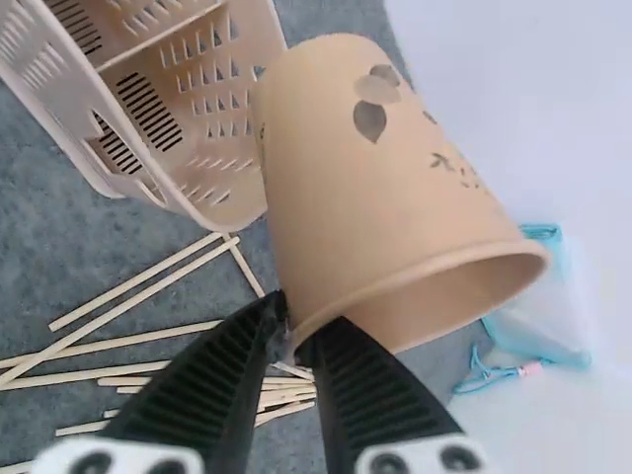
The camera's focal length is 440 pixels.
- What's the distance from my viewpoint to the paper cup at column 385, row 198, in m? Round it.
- Estimated at 0.11 m.
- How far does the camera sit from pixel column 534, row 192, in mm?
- It's 478 mm away.
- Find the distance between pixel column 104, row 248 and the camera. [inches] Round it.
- Its depth is about 12 in.
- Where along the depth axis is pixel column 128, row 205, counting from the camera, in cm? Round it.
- About 30 cm from the camera.
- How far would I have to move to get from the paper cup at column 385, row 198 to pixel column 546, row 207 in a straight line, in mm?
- I'd say 436 mm.
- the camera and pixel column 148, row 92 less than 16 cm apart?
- no
